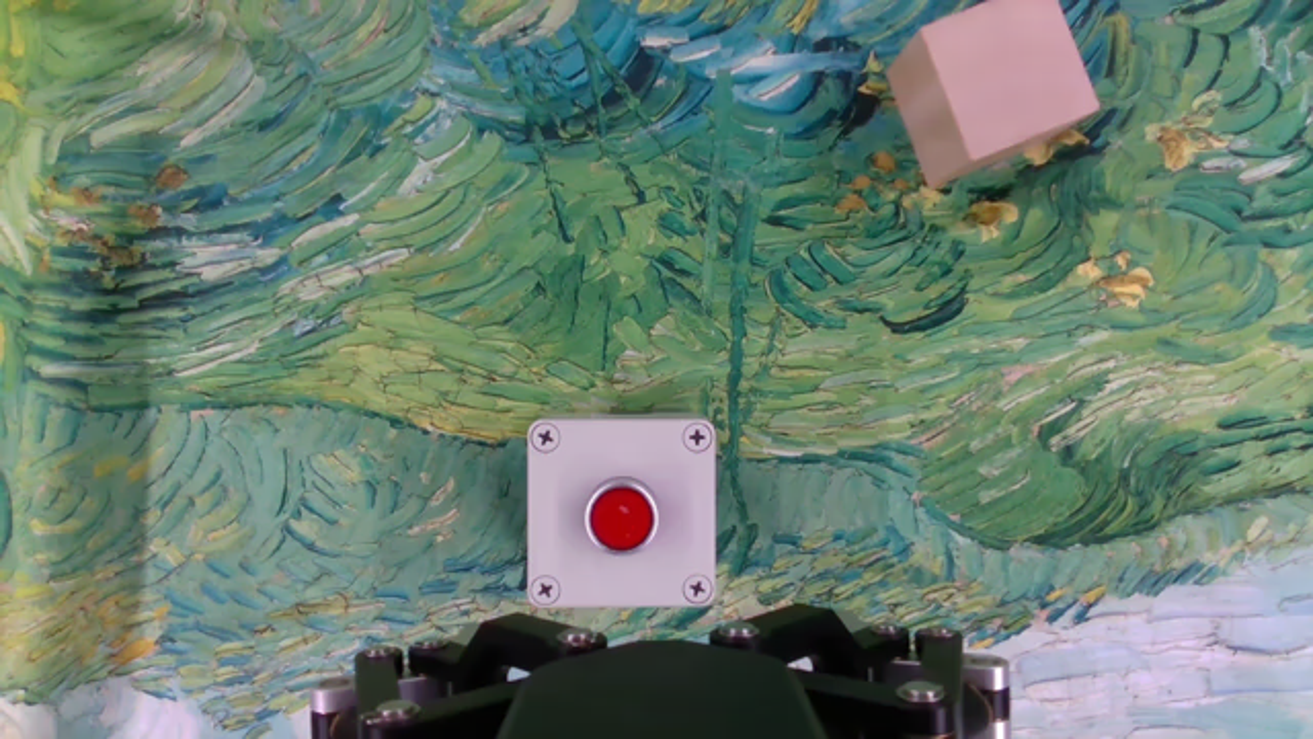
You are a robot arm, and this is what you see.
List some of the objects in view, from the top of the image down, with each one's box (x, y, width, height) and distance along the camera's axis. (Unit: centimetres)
pink cube: [888, 0, 212, 189], 38.3 cm
white box with red button: [527, 417, 189, 191], 35.3 cm

